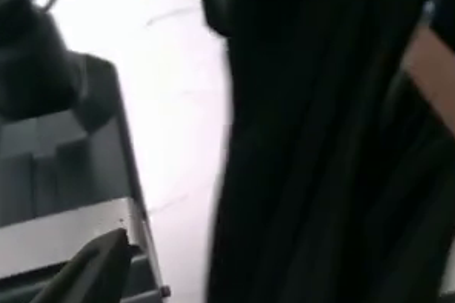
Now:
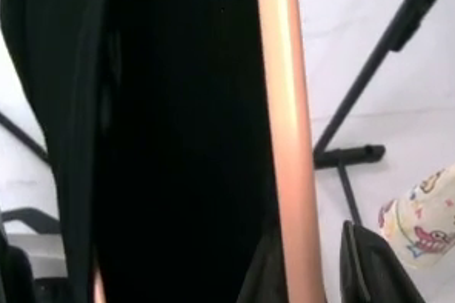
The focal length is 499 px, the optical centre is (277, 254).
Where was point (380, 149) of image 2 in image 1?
out of view
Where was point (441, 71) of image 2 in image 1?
out of view
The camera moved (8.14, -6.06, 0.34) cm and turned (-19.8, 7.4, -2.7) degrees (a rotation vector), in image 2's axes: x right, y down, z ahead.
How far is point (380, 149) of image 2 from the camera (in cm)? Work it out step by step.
In image 1: out of view, so can't triangulate
Depth ≈ 129.2 cm
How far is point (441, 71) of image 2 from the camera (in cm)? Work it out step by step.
In image 1: out of view, so can't triangulate
Depth ≈ 144.5 cm
